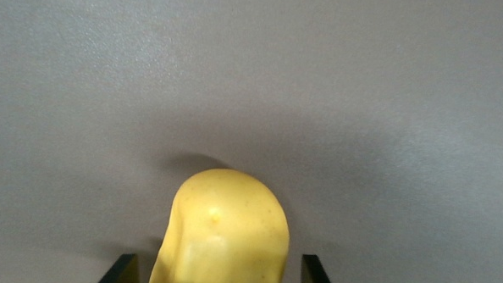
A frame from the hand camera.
1. Quick one: gripper-relative move to the potato located at <221, 263>, all three components, in meters?
It needs 0.003 meters to the right, 0.027 meters up and 0.042 meters back.
